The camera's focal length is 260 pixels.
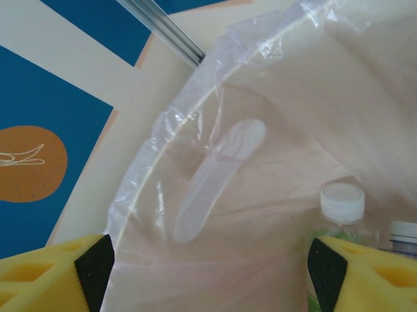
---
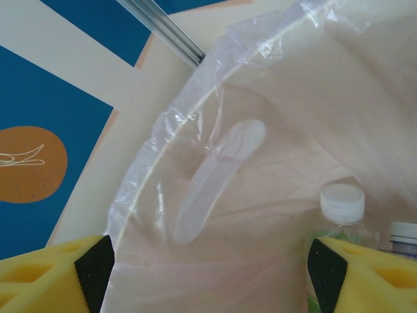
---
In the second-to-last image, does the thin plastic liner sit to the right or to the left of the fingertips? right
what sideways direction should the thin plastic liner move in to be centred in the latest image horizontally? left
